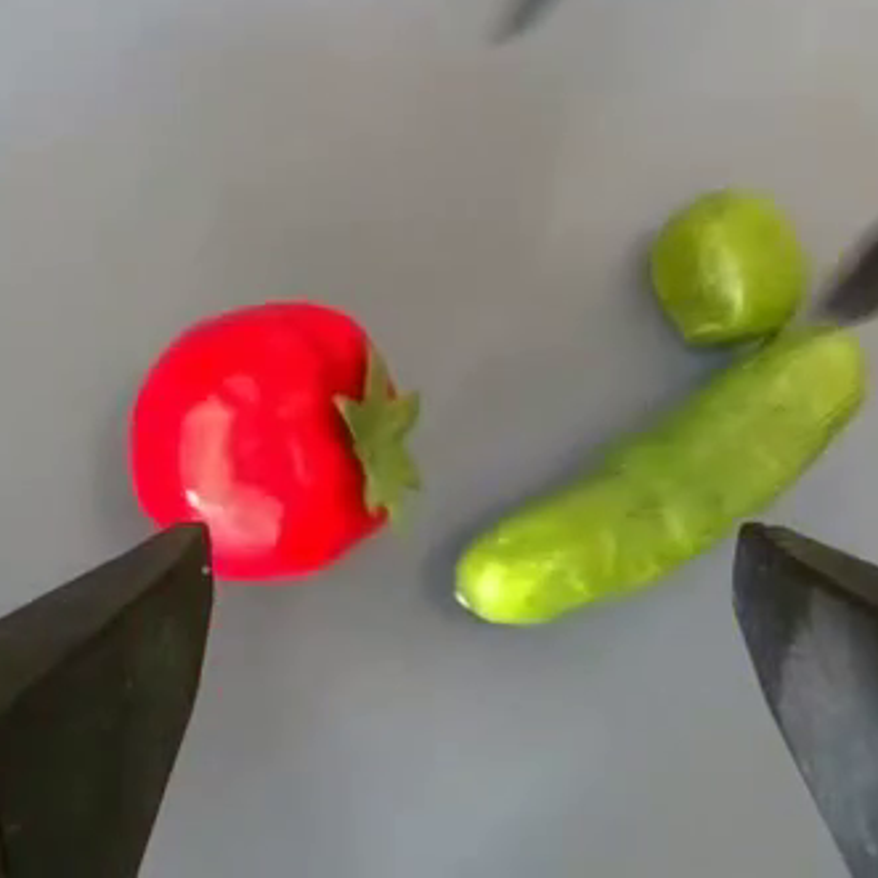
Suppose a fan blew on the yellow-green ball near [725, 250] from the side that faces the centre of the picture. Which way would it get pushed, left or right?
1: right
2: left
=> 1
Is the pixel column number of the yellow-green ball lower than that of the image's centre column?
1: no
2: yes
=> 1
